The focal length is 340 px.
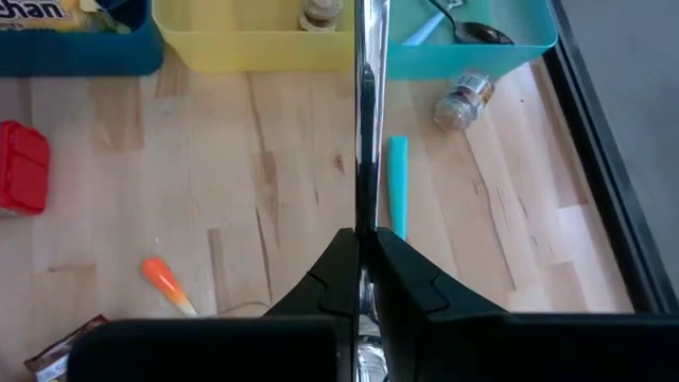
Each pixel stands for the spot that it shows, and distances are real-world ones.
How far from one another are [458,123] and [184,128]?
0.863ft

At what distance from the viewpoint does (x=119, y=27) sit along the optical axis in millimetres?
319

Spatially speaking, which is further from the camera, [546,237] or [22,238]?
[546,237]

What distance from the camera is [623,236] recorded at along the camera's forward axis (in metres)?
0.356

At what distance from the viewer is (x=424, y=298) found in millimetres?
65

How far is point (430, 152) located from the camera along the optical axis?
35.6 cm

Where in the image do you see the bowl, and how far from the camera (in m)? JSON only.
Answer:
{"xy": [365, 216], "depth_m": 0.100}

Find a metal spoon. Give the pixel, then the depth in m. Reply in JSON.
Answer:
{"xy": [365, 106], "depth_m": 0.093}

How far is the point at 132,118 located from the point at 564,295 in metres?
0.449

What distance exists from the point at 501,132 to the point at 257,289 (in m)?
0.301

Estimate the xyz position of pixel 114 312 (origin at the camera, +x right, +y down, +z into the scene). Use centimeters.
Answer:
(-17.6, 9.8, 26.8)

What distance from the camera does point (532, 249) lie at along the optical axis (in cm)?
34.9

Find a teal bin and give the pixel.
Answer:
(530,38)

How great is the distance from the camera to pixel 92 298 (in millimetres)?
268

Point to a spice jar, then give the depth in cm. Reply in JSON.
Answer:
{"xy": [460, 96], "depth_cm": 33.8}

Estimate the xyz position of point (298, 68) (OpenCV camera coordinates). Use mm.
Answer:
(-39, -120, 346)

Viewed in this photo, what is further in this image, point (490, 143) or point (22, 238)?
point (490, 143)

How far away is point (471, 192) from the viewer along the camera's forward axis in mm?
353

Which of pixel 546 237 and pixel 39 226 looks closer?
pixel 39 226

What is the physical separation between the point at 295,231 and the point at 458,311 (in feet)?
0.846

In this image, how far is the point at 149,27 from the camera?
0.266 metres
